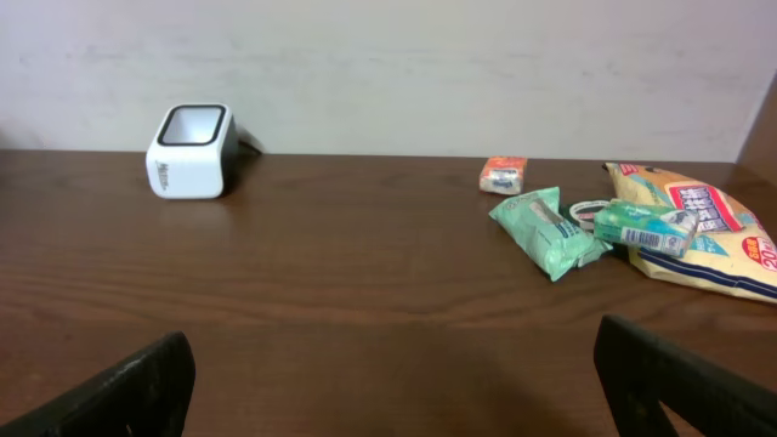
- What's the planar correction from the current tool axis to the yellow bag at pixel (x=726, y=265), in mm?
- 301 mm to the right, then 111 mm down
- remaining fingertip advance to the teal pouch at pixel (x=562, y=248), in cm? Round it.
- 25 cm
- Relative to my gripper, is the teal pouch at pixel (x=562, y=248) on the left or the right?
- right
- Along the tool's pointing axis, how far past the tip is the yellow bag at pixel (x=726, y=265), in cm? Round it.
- 23 cm
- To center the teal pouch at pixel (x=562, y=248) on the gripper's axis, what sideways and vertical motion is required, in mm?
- 163 mm to the right, then 106 mm down
